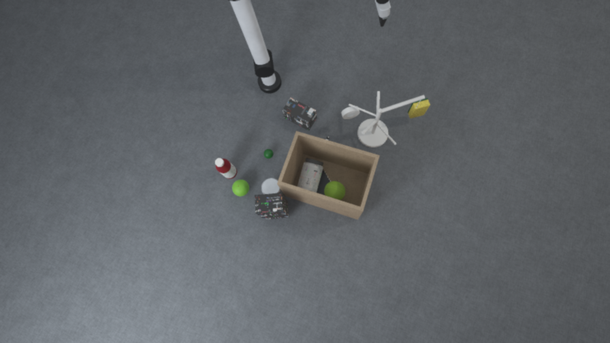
Please report the distance between the lens and the box at x=271, y=205.
[A] 2.6 feet [B] 1.7 feet [C] 3.8 feet
[C]
From the camera, how far is the sponge at x=419, y=109?
[A] 24.0 feet [B] 13.3 feet [C] 7.4 feet [D] 4.1 feet
[D]
Camera distance of the spot at x=521, y=124?
[A] 7.0 feet [B] 4.5 feet
[B]
Length of the straight line joining the sponge at x=419, y=109 and the jar at x=310, y=175?
[A] 1.5 feet [B] 0.7 feet
[A]
Let me know the depth of the jar at x=310, y=175.
[A] 2.4 feet [B] 4.2 feet [C] 1.4 feet
[B]
